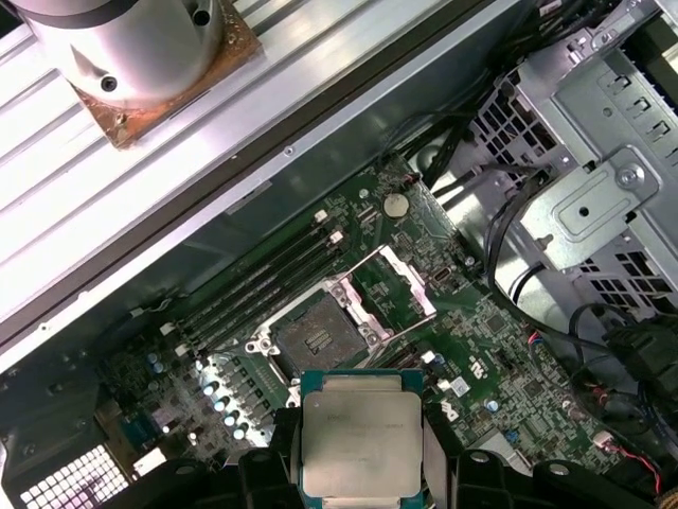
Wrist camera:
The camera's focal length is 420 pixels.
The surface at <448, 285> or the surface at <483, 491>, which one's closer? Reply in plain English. That would be the surface at <483, 491>.
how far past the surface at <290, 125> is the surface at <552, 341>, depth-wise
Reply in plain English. 15.2 cm farther.
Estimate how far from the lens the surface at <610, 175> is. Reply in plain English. Looks like 25.8 cm.
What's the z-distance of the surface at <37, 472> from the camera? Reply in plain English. About 23.6 cm from the camera.
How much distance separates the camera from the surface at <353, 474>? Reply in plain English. Around 15.0 cm.
